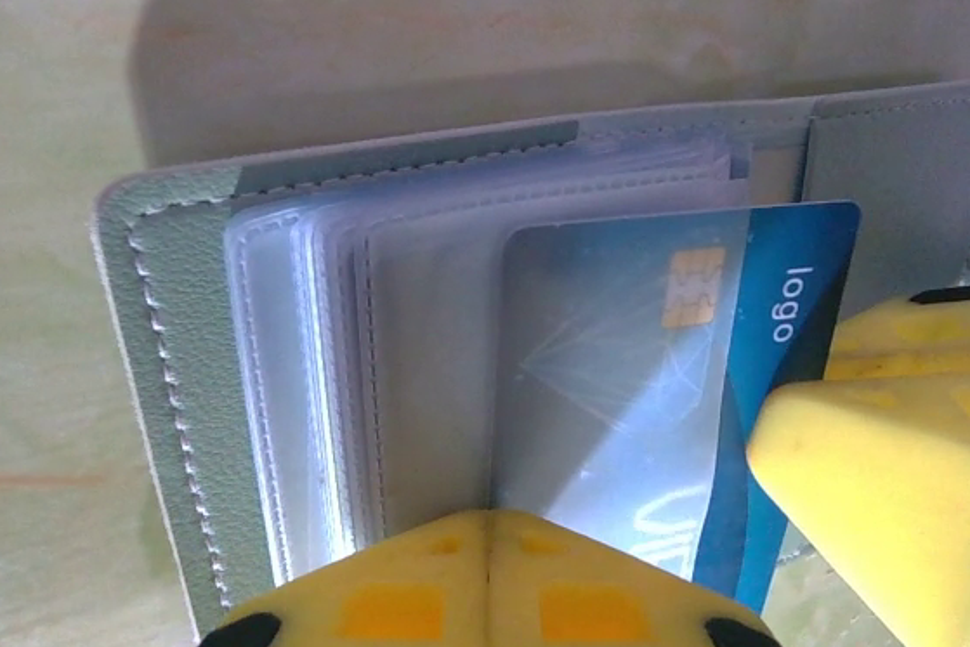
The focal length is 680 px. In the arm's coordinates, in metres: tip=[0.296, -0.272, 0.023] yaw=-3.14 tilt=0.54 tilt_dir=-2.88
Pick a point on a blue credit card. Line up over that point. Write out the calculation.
Blue credit card: pixel (793, 309)
Spot straight below the gripper: (488, 503)
Offset right in the picture ≈ 0.044 m
Offset up in the picture ≈ 0.024 m
Picture right, in the arm's axes = (cos(yaw), sin(yaw)) = (cos(-3.14), sin(-3.14)) = (-1.000, -0.002)
Picture up, in the arm's axes = (-sin(yaw), cos(yaw)) = (0.002, -1.000)
Move = offset right × picture right + offset up × picture up = 0.044 × (-1.000, -0.002) + 0.024 × (0.002, -1.000) = (-0.044, -0.024) m
Goal = tip + move = (0.296, -0.272) + (-0.044, -0.024) = (0.252, -0.296) m
Length of the move = √((-0.044)² + (-0.024)²) = 0.050 m
Lined up already (within 0.02 m)? 0.050 ≥ 0.02, so no
